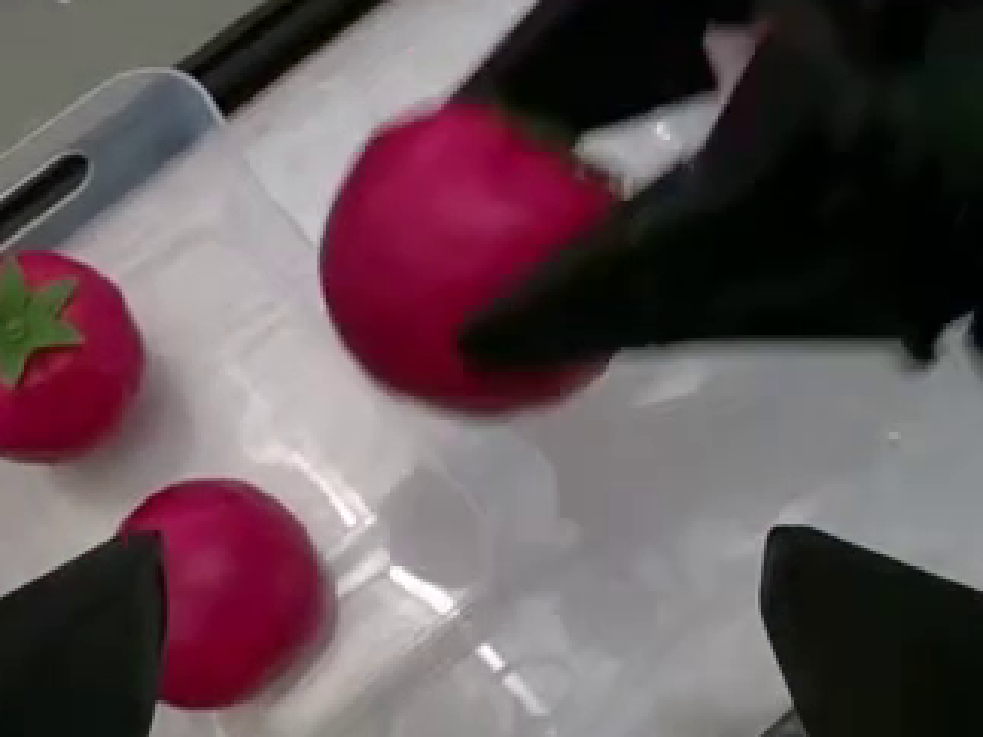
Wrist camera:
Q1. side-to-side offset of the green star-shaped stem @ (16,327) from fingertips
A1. 0.119 m to the left.

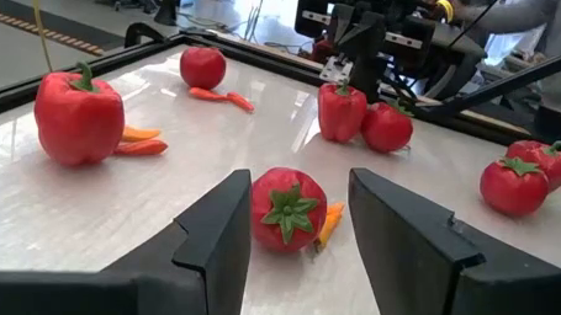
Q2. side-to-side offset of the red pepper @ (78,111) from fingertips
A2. 0.163 m to the left.

